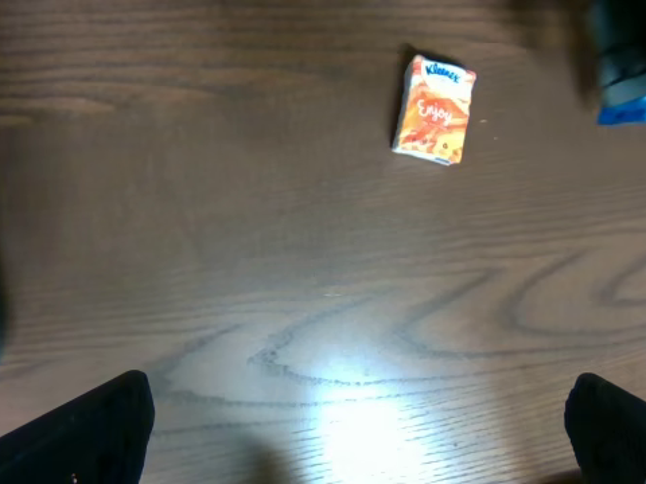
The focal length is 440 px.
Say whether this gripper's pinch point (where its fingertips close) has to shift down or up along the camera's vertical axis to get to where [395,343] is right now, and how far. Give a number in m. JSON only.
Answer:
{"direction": "down", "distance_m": 0.052}

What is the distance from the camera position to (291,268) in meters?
0.358

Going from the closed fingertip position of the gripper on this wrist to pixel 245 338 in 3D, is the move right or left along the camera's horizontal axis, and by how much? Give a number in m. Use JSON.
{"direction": "left", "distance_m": 0.068}

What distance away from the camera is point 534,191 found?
373mm

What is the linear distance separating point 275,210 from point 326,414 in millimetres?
175

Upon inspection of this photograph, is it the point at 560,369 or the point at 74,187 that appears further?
the point at 560,369

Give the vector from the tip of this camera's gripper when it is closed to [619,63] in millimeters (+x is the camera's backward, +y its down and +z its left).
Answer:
(-144, -138, -166)

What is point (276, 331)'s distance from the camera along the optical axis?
359 millimetres

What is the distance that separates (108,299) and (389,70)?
0.289 meters

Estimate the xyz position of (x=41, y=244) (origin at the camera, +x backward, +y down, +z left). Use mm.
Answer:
(-343, 2, 211)

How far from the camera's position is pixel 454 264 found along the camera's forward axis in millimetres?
369

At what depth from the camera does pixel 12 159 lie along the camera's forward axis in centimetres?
33.9

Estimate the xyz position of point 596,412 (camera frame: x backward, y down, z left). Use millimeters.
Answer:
(-80, 33, -53)

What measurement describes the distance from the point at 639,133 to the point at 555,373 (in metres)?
0.235

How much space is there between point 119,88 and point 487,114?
11.73 inches

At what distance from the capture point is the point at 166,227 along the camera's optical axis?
13.77 inches

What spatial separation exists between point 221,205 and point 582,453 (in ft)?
1.007

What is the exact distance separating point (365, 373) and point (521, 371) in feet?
0.468

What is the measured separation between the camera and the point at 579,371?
0.382 m

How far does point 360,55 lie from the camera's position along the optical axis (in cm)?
35.7

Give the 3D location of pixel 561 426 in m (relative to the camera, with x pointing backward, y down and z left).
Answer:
(-0.383, 0.170, -0.220)

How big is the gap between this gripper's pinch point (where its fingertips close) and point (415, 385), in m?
0.299

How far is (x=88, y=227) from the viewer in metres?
0.345

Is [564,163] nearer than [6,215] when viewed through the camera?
No
